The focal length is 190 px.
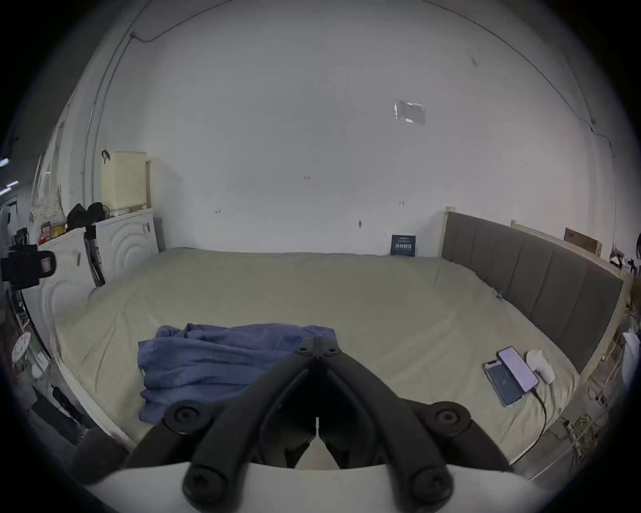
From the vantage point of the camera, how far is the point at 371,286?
0.737m

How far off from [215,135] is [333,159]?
83.8 cm

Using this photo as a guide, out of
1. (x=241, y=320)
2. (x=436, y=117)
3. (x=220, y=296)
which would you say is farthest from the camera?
(x=436, y=117)

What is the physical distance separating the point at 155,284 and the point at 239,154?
91.9cm

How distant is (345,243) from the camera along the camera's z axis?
120.4cm

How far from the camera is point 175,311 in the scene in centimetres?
50.0

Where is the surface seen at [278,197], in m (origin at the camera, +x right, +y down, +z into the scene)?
(-0.261, -0.373, 1.132)

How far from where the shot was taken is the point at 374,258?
108.8cm

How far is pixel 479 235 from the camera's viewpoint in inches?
28.32

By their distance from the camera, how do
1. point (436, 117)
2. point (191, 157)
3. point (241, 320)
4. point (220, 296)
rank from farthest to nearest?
1. point (191, 157)
2. point (436, 117)
3. point (220, 296)
4. point (241, 320)

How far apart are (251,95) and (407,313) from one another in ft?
4.938

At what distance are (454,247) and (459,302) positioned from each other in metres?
0.528

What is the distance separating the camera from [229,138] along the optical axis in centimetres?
101.1

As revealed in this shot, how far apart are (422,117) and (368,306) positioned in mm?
1236

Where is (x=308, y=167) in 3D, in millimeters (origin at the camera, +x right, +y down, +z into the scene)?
(-71, -541, 1068)

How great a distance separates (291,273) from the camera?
855 mm

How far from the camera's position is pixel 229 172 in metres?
1.088

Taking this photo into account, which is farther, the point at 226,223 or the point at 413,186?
the point at 226,223

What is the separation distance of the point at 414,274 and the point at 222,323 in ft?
2.693

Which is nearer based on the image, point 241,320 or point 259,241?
point 241,320

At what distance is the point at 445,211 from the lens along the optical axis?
3.557 feet

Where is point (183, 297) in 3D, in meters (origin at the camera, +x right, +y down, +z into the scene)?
(-0.521, 0.152, 0.587)

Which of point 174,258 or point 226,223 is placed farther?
point 226,223
